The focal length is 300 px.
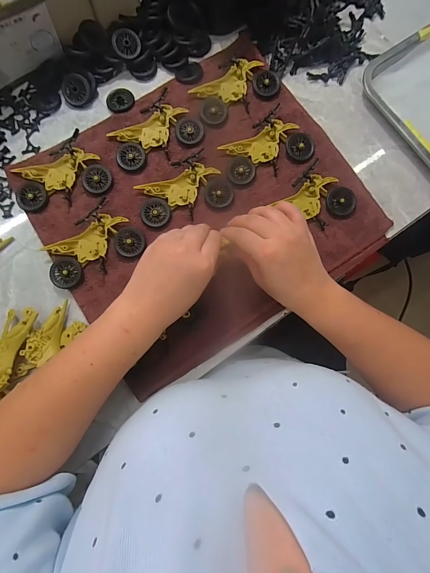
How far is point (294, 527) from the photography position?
170mm

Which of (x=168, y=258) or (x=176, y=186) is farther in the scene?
(x=176, y=186)

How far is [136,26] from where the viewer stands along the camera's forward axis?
0.40 m

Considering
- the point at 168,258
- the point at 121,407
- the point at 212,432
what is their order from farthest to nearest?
the point at 121,407 → the point at 168,258 → the point at 212,432

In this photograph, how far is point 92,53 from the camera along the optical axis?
0.39 meters

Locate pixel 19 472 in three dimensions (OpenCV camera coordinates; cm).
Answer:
(-15.7, 14.9, 23.9)

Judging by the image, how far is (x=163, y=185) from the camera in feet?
1.26

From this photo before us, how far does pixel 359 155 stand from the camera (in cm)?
40.3

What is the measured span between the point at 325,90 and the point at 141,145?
0.890 feet

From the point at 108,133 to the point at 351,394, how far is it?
1.367ft

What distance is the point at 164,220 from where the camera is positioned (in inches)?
14.99

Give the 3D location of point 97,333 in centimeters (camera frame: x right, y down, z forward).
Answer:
(-10.7, 4.3, 27.1)

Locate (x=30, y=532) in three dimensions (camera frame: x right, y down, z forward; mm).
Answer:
(-137, 182, 221)

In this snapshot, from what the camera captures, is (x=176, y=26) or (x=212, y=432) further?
(x=176, y=26)

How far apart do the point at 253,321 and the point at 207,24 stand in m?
0.42

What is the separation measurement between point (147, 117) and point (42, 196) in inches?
6.72

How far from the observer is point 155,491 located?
0.665 ft

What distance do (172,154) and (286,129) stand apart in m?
0.15

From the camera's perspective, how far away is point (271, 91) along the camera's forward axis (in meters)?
0.41

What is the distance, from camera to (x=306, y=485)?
0.19 metres

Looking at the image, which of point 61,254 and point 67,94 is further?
point 67,94

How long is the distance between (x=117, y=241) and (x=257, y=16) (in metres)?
0.39

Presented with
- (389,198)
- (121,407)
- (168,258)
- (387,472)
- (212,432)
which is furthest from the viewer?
(389,198)
